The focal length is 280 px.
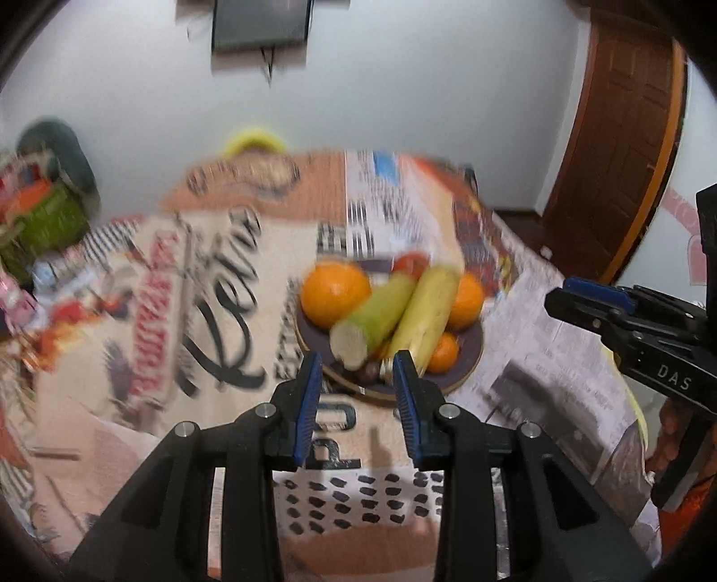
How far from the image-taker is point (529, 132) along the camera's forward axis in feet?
4.535

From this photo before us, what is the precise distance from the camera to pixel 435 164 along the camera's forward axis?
0.583 meters

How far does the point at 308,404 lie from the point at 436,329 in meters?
0.141

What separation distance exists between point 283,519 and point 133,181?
58.14 inches

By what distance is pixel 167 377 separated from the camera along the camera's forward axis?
0.633 ft

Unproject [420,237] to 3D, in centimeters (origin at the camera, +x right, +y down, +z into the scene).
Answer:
(9.0, -7.5, 40.0)

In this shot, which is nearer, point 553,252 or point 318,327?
point 318,327

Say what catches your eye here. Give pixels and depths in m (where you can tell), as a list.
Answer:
- brown door (627, 135)
- printed newspaper-style cloth (215, 322): 0.249 m
- dark plate (467, 356): 0.244 m

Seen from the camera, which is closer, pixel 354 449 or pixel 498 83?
pixel 354 449

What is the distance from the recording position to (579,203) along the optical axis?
4.815 ft

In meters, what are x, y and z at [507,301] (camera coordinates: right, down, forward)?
(0.193, 0.017, 0.322)

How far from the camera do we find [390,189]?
0.485 meters

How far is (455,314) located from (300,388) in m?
0.199

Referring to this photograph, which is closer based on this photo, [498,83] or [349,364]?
[349,364]

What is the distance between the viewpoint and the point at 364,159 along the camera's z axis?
563 mm

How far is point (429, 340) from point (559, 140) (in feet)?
7.383

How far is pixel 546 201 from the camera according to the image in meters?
1.778

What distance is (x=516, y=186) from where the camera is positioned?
1.696 metres
